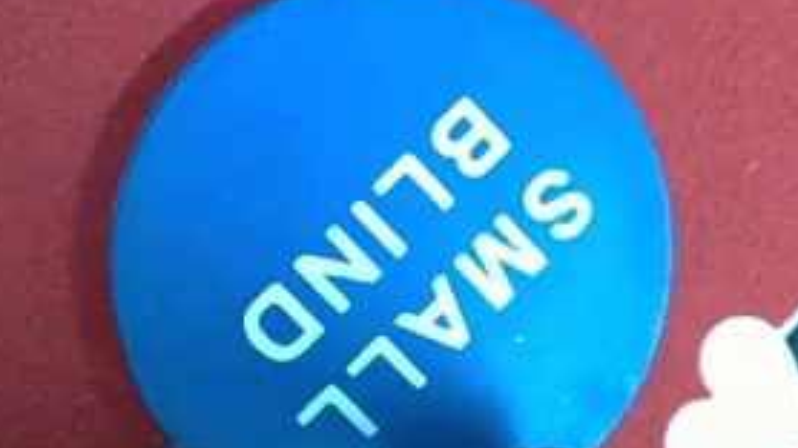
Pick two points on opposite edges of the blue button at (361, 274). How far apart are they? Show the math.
True span ≈ 4.9 cm
Opposite edges: (155, 416), (626, 93)
Span in the image = √((626 - 155)² + (416 - 93)²) = 571 px
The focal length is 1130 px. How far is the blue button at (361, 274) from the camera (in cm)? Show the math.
Distance from the camera = focal length · true span / span in the image = 1130 · 4.9 / 571 = 9.7 cm
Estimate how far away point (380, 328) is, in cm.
9.4
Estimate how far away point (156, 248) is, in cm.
9.2
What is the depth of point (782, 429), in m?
0.11
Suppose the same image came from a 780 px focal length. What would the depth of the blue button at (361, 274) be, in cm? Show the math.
Distance from the camera = focal length · true span / span in the image = 780 · 4.9 / 571 = 6.7 cm
